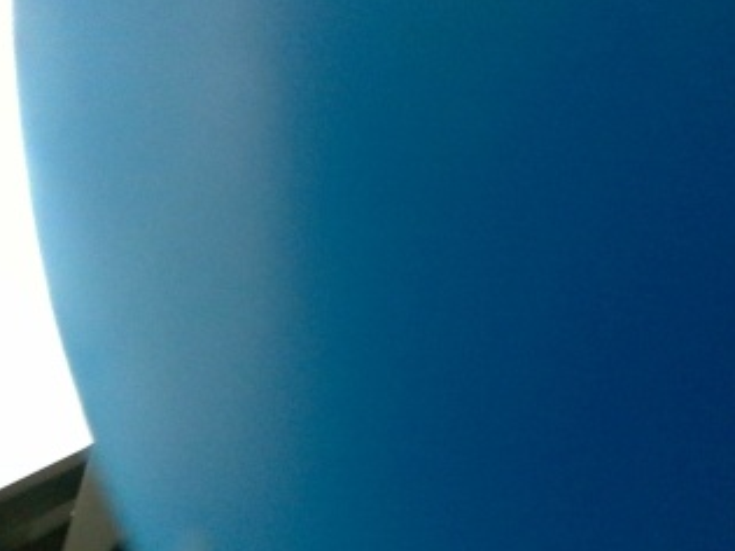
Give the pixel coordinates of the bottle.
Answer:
(449, 276)

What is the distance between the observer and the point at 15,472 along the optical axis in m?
0.155

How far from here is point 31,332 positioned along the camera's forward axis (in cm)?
18.7

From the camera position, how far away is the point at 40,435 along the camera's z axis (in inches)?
6.42

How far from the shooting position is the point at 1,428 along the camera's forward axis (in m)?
0.164

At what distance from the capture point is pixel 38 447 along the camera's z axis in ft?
0.527

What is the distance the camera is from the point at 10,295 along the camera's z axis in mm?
197

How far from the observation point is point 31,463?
15.8 centimetres

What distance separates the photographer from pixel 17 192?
9.17 inches
